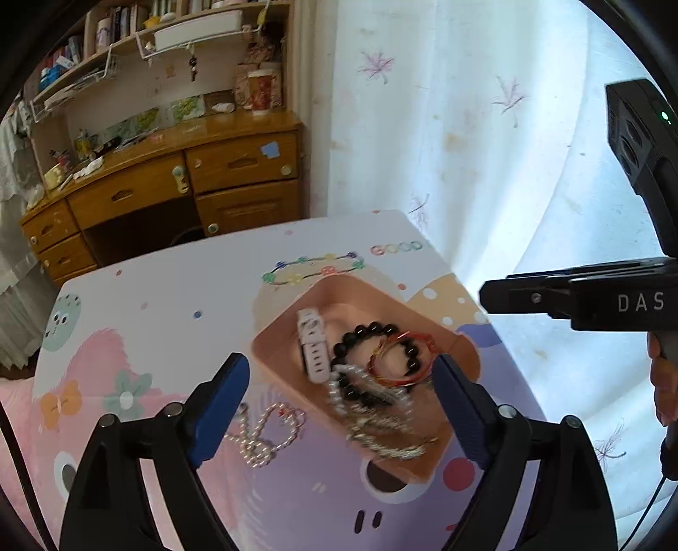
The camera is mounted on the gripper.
> Taking 100 millimetres as the threshold, is the white curtain at x=445, y=126 beyond it from the camera? Yes or no?
Yes
> what's the real distance the blurred gold crown comb at x=395, y=451 to the white smartwatch at x=312, y=346
102 millimetres
> Looking at this photo, is the white smartwatch at x=312, y=346 farther from the camera than the peach tray at x=339, y=301? Yes or no?
No
